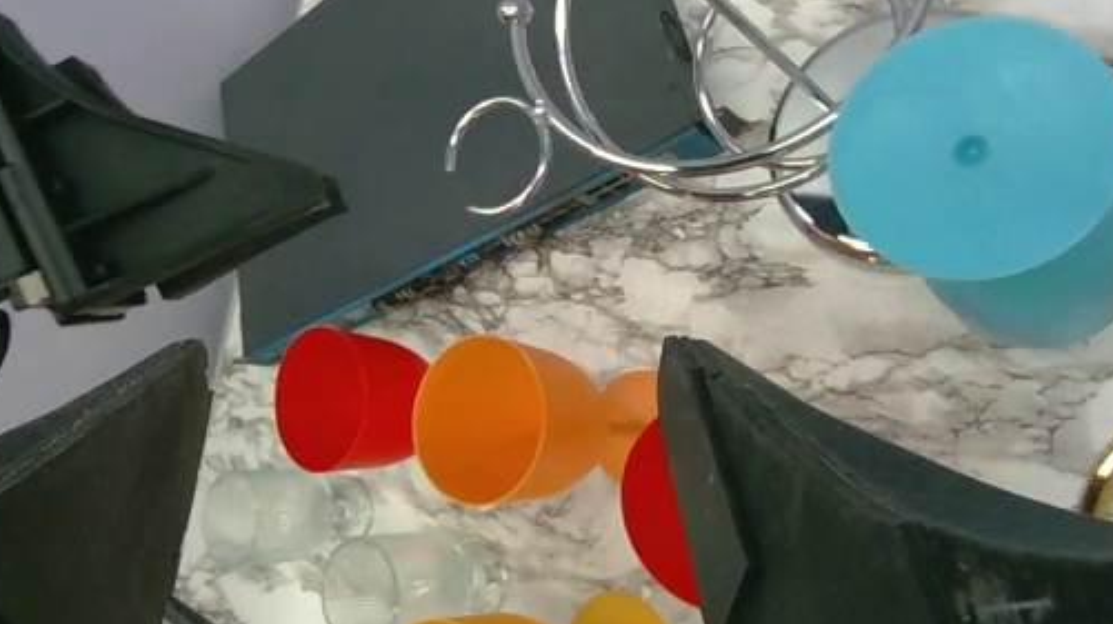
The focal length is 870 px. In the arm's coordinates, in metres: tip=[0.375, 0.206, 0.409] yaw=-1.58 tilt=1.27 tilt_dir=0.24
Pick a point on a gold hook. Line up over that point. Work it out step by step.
Gold hook: pixel (1098, 487)
Going straight down, the gripper lands at: (955, 466)
Error right in the picture ≈ 0.058 m
Error up in the picture ≈ -0.012 m
Picture right, in the arm's axes = (cos(yaw), sin(yaw)) = (cos(-1.58), sin(-1.58)) = (-0.009, -1.000)
Picture up, in the arm's axes = (-sin(yaw), cos(yaw)) = (1.000, -0.009)
Move = error right × picture right + error up × picture up = 0.058 × (-0.009, -1.000) + (-0.012) × (1.000, -0.009) = (-0.013, -0.058) m
New position = tip + move = (0.375, 0.206) + (-0.013, -0.058) = (0.362, 0.148) m
Length of the move = √((-0.013)² + (-0.058)²) = 0.059 m
Lined up before moving (within 0.02 m)? 0.059 ≥ 0.02, so no
